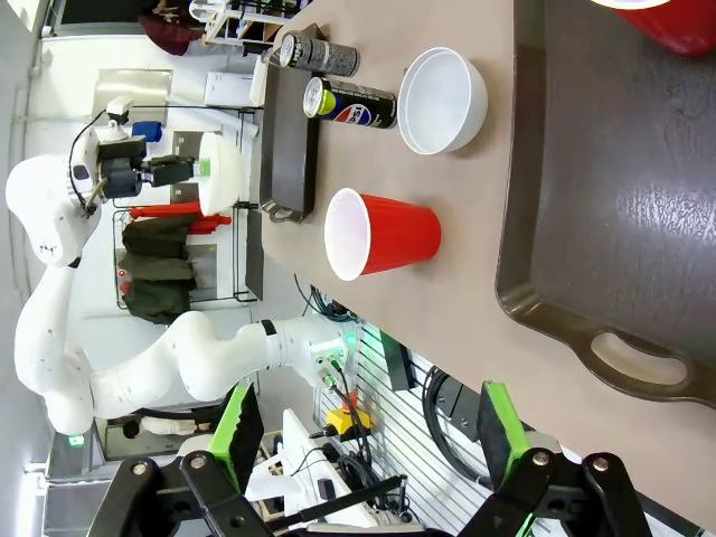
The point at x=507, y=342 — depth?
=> 382 mm
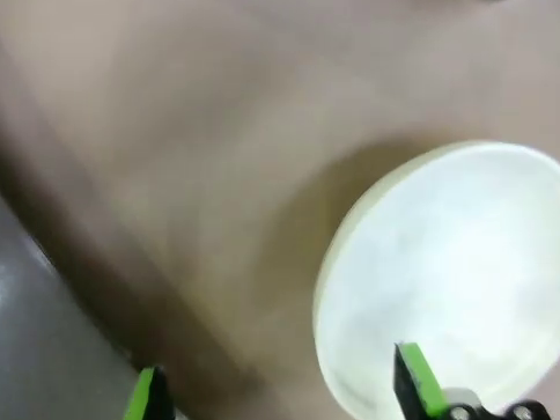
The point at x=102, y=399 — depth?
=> 179 mm
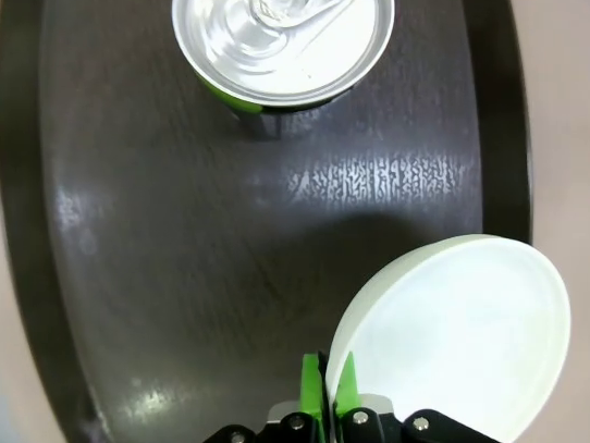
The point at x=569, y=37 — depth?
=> 196 mm
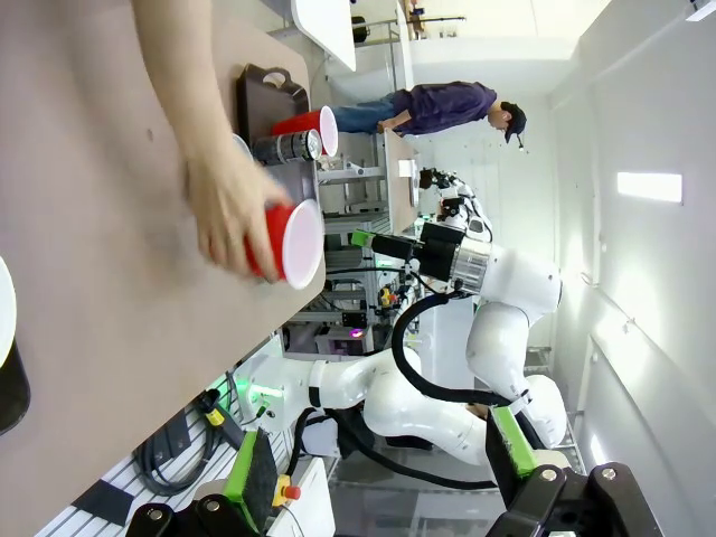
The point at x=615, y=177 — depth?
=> 2854 mm
